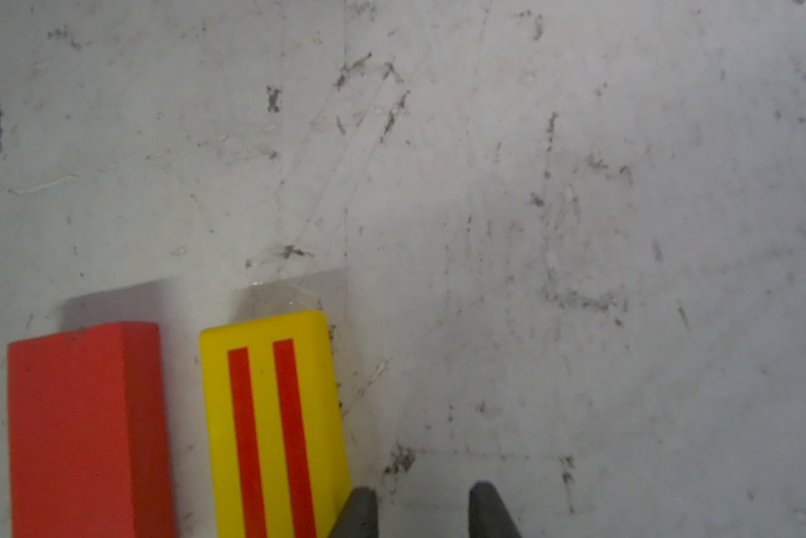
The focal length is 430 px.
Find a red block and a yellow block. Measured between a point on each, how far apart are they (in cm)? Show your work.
Red block: at (94, 519), depth ≈ 9.6 cm
Yellow block: at (280, 466), depth ≈ 9.8 cm
Gap in the image plane ≈ 4.3 cm
Depth gap = 9.8 − 9.6 = 0.2 cm
Distance = √(gap in the image plane² + depth gap²) = √(4.3² + 0.2²) = 4.3 cm
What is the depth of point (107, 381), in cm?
10.0
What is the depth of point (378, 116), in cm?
12.3
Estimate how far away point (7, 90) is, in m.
0.13
